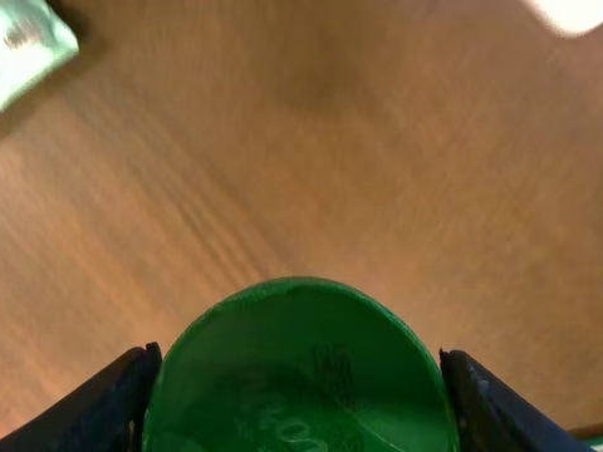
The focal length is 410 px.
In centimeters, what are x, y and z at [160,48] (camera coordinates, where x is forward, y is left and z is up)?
(27.9, 9.8, 12.4)

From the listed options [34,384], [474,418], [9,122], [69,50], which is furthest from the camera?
[34,384]

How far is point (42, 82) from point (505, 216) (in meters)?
0.342

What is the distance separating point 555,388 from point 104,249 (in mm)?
348

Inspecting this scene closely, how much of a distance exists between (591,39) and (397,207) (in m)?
0.168

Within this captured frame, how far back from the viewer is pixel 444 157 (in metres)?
0.284

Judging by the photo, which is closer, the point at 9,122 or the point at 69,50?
the point at 69,50

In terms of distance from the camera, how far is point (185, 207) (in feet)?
0.959

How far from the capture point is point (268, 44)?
277 millimetres

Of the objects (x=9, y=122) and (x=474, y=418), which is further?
(x=9, y=122)

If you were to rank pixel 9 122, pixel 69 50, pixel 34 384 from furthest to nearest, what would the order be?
pixel 34 384
pixel 9 122
pixel 69 50

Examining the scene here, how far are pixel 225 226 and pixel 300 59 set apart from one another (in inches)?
5.02

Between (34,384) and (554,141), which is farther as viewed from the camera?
(34,384)

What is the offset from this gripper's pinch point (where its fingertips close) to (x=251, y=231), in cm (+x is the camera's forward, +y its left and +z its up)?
(19.9, 3.3, 3.0)

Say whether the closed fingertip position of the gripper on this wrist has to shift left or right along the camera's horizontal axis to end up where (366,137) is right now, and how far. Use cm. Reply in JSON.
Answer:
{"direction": "right", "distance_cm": 4.7}

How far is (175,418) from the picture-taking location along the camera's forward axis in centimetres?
7.6

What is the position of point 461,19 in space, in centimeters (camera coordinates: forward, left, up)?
(27.3, -10.7, 13.8)

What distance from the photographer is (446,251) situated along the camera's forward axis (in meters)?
0.292

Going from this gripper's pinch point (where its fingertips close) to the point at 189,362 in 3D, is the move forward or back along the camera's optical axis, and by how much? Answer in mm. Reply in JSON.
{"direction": "back", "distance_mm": 17}

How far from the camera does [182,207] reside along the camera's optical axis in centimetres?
29.2

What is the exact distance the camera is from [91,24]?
0.913ft

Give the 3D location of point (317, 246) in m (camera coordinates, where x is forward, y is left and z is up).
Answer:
(0.294, -0.011, -0.015)

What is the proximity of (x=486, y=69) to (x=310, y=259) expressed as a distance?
0.579ft

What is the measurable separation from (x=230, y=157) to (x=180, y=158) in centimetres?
3.6

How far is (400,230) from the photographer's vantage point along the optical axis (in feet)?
0.955

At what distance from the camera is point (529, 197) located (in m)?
0.287

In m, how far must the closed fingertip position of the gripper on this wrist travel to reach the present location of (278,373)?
0.018
